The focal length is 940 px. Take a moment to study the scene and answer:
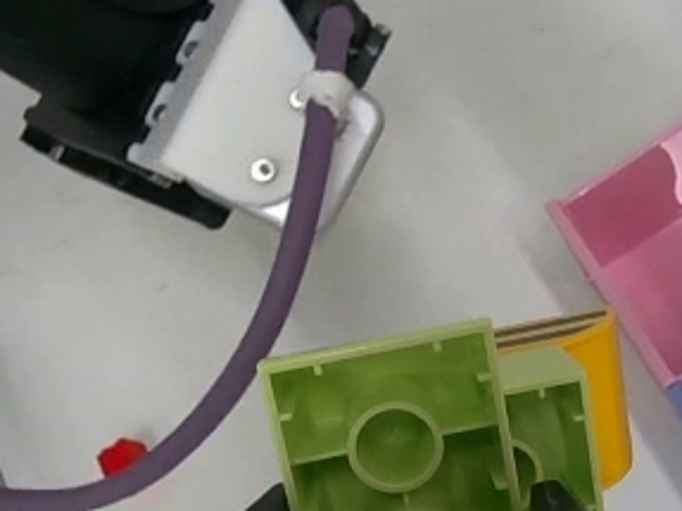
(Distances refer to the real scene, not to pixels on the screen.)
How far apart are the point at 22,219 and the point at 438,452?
41.9 cm

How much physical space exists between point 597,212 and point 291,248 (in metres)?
0.140

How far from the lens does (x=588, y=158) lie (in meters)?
0.390

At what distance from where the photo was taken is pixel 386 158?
1.409 ft

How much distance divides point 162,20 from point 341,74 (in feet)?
0.251

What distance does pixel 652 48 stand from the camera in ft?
1.293

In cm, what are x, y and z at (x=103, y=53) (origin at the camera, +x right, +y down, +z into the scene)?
(-6.6, -5.6, 28.6)

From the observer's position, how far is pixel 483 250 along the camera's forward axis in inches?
15.58

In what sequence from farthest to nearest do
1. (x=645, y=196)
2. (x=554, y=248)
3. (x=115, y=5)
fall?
(x=554, y=248), (x=645, y=196), (x=115, y=5)

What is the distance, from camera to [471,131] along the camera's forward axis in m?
0.416

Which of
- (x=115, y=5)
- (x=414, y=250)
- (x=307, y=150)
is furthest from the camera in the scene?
(x=414, y=250)

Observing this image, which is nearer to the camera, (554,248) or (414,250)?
(554,248)

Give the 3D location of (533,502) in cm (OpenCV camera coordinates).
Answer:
(2.7, 3.5, 12.8)

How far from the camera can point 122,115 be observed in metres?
0.292

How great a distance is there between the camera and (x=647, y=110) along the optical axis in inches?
15.20

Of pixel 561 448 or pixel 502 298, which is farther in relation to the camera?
pixel 502 298

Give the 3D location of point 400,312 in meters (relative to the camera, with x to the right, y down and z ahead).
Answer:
(0.026, 0.025, 0.402)

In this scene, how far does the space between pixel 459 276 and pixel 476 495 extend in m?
0.269

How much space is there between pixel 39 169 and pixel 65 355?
10.3 cm

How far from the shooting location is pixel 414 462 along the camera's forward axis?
0.420 ft

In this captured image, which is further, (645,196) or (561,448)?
(645,196)

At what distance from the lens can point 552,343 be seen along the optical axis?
0.537ft
